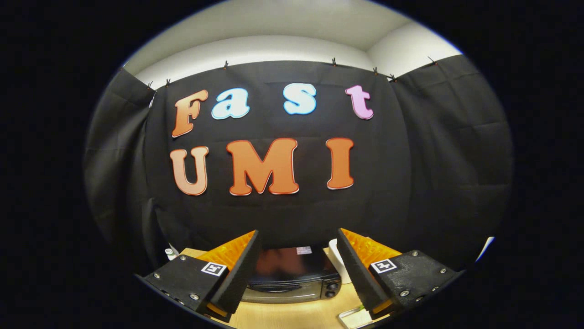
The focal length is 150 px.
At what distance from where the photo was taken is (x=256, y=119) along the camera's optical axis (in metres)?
0.710

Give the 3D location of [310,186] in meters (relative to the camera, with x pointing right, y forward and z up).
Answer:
(0.067, 0.719, -0.089)

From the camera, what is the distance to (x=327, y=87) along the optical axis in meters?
0.762

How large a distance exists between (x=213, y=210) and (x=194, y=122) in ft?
1.915

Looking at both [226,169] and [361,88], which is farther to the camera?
[361,88]

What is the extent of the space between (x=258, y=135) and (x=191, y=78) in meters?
0.835

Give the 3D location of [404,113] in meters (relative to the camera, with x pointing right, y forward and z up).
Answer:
(0.779, 0.796, 0.472)

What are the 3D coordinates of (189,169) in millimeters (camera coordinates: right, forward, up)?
(-585, 672, 8)

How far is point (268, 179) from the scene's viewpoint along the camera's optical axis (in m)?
0.700

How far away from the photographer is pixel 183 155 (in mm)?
669

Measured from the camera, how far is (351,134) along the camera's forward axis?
75.8 centimetres

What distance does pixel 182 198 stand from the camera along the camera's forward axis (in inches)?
26.52

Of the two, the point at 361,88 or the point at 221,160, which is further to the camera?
the point at 361,88

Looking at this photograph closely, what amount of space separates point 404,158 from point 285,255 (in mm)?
912

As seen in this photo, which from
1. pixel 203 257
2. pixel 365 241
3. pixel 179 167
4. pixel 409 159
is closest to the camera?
pixel 203 257

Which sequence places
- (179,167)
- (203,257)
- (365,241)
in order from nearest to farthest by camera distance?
(203,257)
(365,241)
(179,167)

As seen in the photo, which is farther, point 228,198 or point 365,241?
point 228,198

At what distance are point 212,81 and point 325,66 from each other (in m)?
0.776

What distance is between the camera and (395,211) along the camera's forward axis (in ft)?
2.492

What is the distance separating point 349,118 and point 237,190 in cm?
74.9

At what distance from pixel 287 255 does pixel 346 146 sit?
2.106 feet

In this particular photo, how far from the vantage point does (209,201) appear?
0.679 meters

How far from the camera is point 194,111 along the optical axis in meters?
0.682
